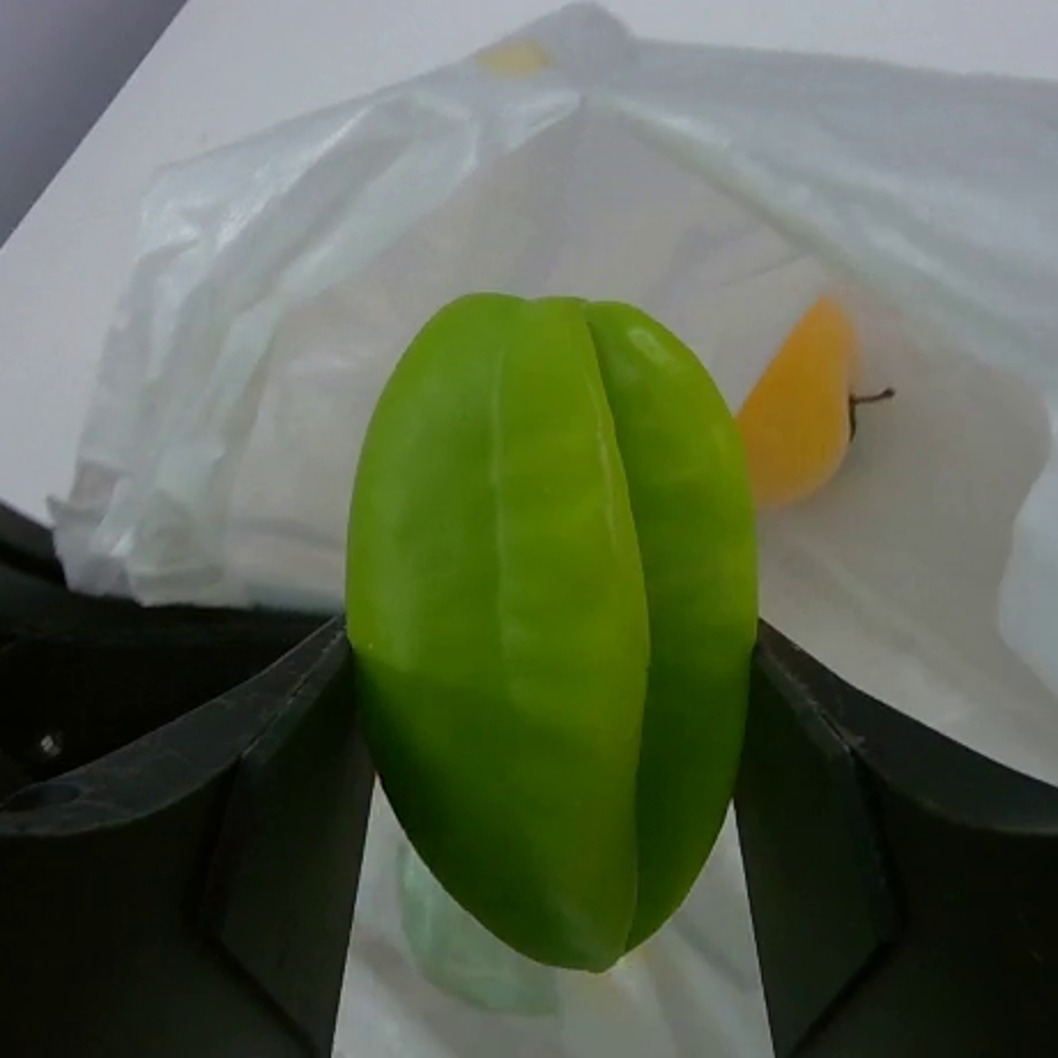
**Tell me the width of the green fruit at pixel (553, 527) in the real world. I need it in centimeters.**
5 cm.

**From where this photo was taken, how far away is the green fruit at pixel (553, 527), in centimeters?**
10 cm.

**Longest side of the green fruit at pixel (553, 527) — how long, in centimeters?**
8 cm.

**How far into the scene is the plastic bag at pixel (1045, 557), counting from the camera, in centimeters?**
27 cm.

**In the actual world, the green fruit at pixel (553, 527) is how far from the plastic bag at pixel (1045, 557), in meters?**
0.23 m.

